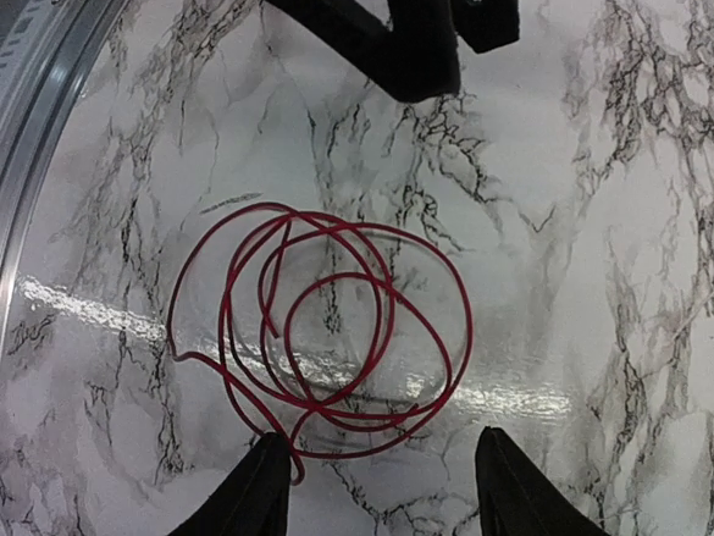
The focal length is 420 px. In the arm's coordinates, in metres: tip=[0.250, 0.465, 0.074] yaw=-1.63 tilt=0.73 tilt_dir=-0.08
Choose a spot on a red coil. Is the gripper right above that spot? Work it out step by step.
Red coil: at (326, 225)
Spot straight below the gripper: (381, 418)
Error right in the picture ≈ -0.021 m
Error up in the picture ≈ 0.078 m
Picture right, in the arm's axes = (cos(yaw), sin(yaw)) = (cos(-1.63), sin(-1.63)) = (-0.059, -0.998)
Picture up, in the arm's axes = (-sin(yaw), cos(yaw)) = (0.998, -0.059)
Move = error right × picture right + error up × picture up = -0.021 × (-0.059, -0.998) + 0.078 × (0.998, -0.059) = (0.079, 0.016) m
Target = tip + move = (0.250, 0.465) + (0.079, 0.016) = (0.329, 0.481) m
Distance to move = √(0.079² + 0.016²) = 0.081 m
Lined up (within 0.02 m)? 0.081 ≥ 0.02, so no
